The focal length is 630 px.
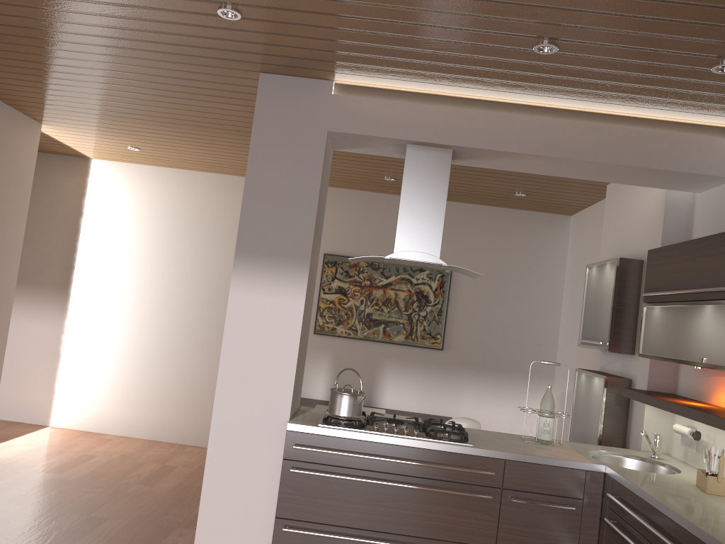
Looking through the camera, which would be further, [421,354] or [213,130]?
[421,354]

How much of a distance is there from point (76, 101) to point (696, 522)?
14.3 ft

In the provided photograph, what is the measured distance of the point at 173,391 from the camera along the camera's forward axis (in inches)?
244

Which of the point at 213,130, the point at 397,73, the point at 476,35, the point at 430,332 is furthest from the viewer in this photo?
the point at 430,332

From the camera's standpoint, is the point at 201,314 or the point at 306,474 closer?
the point at 306,474

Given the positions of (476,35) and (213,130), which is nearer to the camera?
(476,35)

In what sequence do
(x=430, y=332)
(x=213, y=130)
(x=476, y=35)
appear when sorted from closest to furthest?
(x=476, y=35)
(x=213, y=130)
(x=430, y=332)

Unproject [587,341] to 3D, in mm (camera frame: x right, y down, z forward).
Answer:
(1519, 467, 4243)

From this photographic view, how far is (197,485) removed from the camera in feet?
16.1

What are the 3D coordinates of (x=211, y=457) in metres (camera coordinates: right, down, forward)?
(-0.78, 0.95, 3.23)

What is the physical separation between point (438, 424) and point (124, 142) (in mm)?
3692

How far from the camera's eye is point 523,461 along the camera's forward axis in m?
3.11

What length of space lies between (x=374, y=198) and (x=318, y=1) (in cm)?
380

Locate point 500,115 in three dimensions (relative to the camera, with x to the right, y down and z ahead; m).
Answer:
(0.72, -0.82, 3.30)

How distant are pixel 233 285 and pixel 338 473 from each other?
1.09 meters

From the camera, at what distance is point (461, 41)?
2681mm

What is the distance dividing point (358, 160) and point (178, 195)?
7.35ft

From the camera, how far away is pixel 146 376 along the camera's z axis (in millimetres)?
6206

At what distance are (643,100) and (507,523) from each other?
2.18m

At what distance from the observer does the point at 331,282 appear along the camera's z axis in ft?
20.4

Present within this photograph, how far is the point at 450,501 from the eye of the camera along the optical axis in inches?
122

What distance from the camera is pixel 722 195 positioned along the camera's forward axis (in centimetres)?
339

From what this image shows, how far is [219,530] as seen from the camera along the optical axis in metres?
3.20
